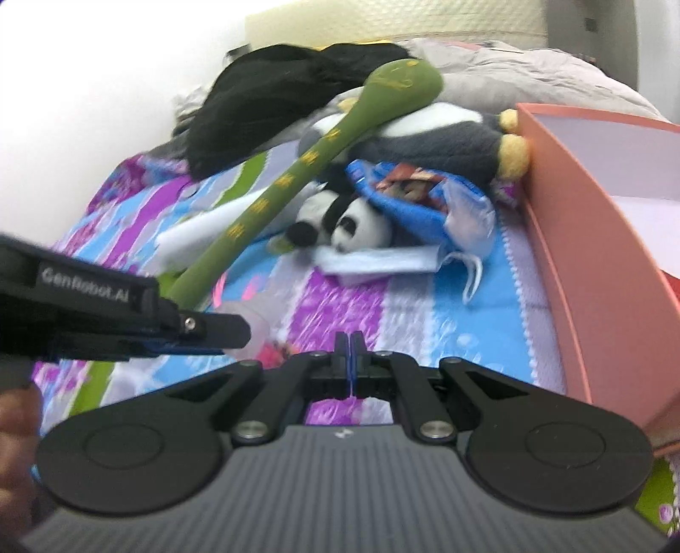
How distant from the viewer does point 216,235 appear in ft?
1.17

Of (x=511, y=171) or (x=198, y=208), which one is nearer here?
(x=511, y=171)

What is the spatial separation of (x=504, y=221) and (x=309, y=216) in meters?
0.21

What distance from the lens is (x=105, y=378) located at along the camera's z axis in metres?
0.23

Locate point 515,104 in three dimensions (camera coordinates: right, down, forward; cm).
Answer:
(32.4, -30.4, 48.6)

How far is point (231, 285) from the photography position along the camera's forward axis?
12.68 inches

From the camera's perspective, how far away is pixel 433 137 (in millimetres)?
297

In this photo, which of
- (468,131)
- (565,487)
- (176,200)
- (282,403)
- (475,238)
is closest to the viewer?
(565,487)

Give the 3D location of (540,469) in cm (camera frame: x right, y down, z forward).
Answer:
(3.4, 3.7, 3.9)

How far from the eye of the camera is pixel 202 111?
612mm

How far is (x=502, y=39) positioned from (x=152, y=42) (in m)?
2.03

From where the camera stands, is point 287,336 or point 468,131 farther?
point 468,131

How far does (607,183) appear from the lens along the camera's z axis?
11.89 inches

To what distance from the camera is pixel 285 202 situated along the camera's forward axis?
0.33 meters

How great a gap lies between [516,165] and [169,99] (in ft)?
6.48

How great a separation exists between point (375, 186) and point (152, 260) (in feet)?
1.12

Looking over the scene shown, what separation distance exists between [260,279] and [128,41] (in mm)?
1809

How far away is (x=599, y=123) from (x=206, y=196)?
0.61 metres

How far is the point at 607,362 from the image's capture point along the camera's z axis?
4.52 inches

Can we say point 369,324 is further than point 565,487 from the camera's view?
Yes

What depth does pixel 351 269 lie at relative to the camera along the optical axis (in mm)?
277

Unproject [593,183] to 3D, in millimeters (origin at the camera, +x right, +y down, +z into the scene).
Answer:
(143, -46, 136)

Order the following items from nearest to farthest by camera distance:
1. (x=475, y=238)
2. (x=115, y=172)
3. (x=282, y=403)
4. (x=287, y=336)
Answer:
(x=282, y=403), (x=475, y=238), (x=287, y=336), (x=115, y=172)
